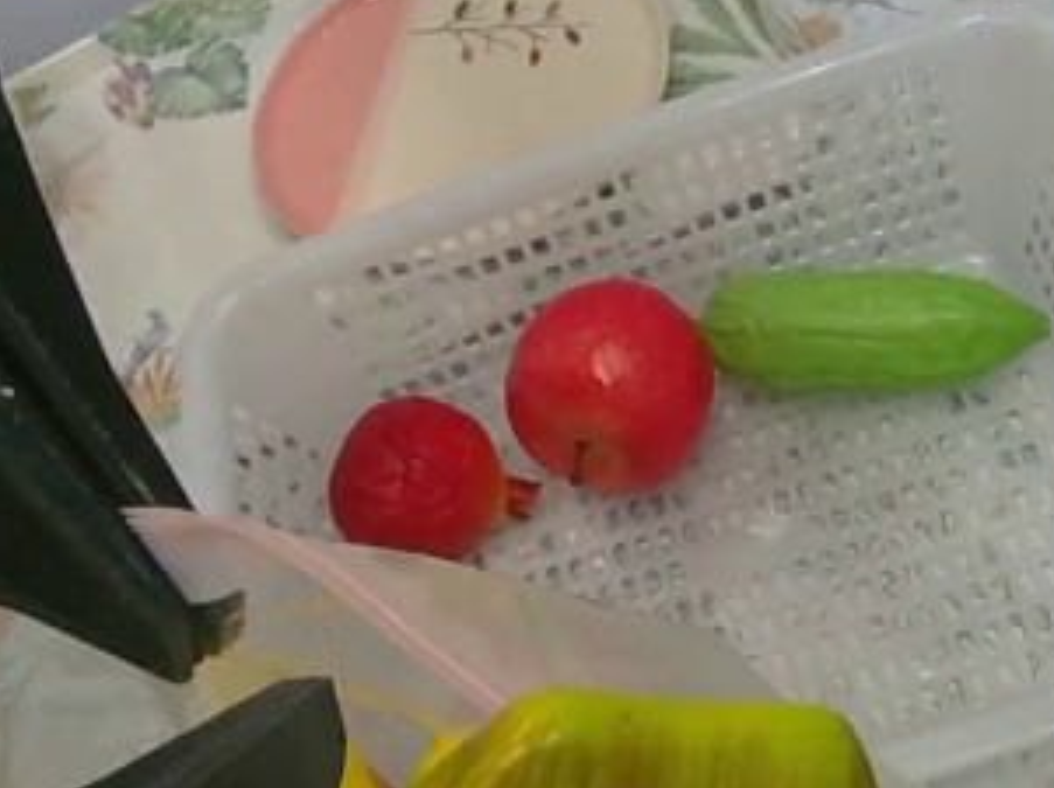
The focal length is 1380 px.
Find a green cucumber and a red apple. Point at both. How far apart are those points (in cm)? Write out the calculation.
Green cucumber: at (789, 330), depth ≈ 51.6 cm
Red apple: at (611, 390), depth ≈ 49.1 cm
Offset across the image ≈ 6.9 cm
Depth offset = 51.6 - 49.1 = 2.5 cm
Distance = √(offset across the image² + depth offset²) = √(6.9² + 2.5²) = 7.3 cm
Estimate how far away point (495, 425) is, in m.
0.57
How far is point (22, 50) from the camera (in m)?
0.80
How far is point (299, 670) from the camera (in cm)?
19.2
